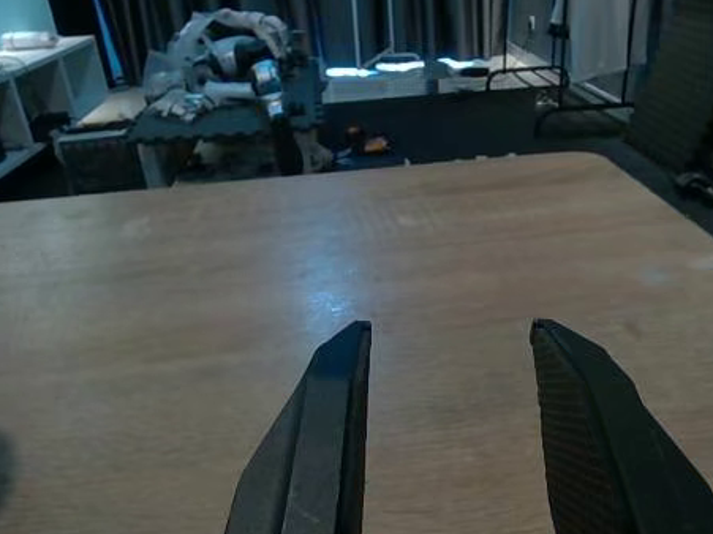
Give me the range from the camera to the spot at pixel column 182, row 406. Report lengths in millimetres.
263
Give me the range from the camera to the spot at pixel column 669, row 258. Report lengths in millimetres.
337
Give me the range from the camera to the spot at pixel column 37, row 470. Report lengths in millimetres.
240
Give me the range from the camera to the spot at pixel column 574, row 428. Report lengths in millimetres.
82
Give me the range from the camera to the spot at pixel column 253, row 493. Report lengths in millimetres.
73
